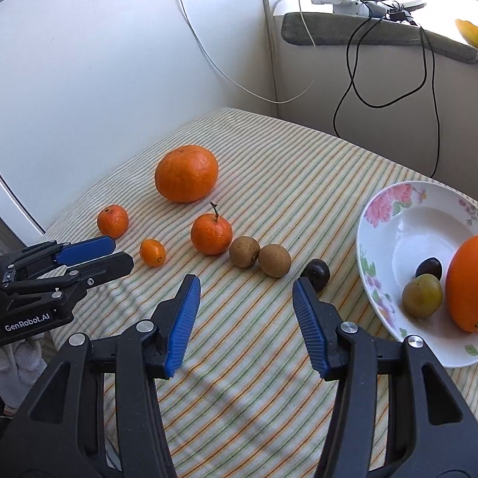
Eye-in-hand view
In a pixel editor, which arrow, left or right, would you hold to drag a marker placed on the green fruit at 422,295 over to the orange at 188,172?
left
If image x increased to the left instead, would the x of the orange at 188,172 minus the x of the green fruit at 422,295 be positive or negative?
positive
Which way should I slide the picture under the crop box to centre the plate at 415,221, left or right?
left
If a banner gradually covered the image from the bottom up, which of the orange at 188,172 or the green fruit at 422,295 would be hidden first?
the green fruit
